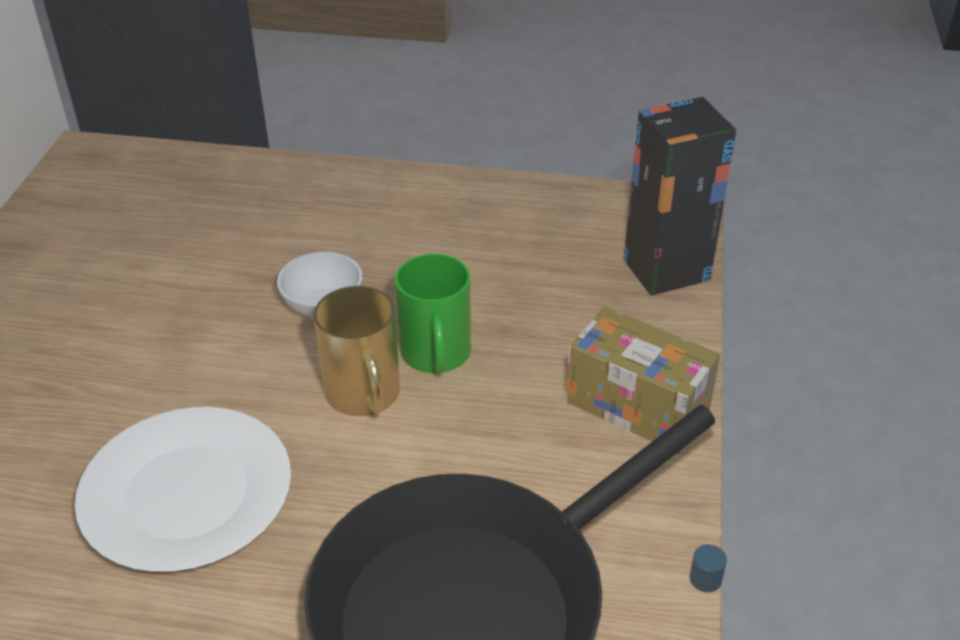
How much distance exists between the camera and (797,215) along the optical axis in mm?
2927

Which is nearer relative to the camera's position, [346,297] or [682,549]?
[682,549]

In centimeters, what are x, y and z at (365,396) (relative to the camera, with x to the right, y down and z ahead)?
(-11.1, 7.4, 109.1)

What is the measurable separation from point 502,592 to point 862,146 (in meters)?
2.56

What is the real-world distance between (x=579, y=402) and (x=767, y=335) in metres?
1.58

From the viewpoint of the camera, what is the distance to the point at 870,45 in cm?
360.9

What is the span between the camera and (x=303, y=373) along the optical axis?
1154 mm

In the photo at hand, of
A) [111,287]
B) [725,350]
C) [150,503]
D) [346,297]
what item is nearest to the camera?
[150,503]

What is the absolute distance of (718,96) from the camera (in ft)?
11.08

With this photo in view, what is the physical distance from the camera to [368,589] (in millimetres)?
952

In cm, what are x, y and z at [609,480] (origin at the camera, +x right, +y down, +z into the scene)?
(11.3, 14.0, 97.6)

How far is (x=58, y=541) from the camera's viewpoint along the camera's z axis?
99.6 centimetres

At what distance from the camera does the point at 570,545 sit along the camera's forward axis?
95.0cm

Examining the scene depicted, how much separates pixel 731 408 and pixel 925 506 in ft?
1.41

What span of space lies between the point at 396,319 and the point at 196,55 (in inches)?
53.73

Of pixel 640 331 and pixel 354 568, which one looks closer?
pixel 354 568

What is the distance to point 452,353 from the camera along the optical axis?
44.91 inches
